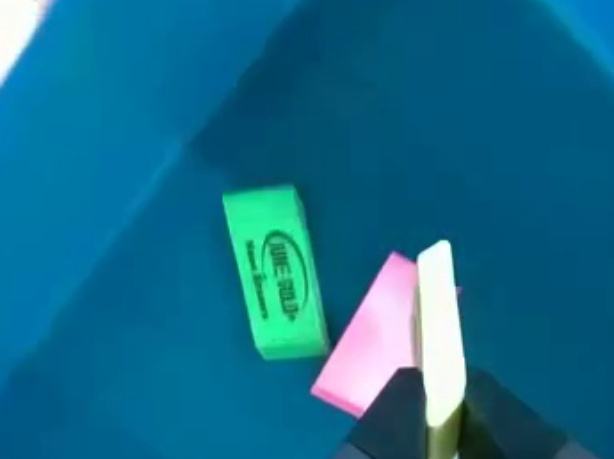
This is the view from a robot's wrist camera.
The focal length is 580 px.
Q1. Find the true width of the green eraser at (274, 274). Answer in a sentence.
A1. The estimated width of the green eraser at (274, 274) is 2.0 cm.

Q2. How far away does the pink eraser at (365, 335) sit from the point where this was shot? Answer in a sentence.
A2. The picture puts the pink eraser at (365, 335) at a depth of 16.2 cm.

Q3. Check the length of the green eraser at (274, 274). Answer in a sentence.
A3. Along its longest axis, the green eraser at (274, 274) measures 4.8 cm.

Q4. In this picture, how far from the camera is the yellow-green eraser at (436, 331)? Answer in a sentence.
A4. The yellow-green eraser at (436, 331) appears at a camera distance of 10.4 cm.

Q5. What is the distance between the camera and the green eraser at (274, 274)? Answer in a sentence.
A5. The range from the camera to the green eraser at (274, 274) is 15.5 cm.

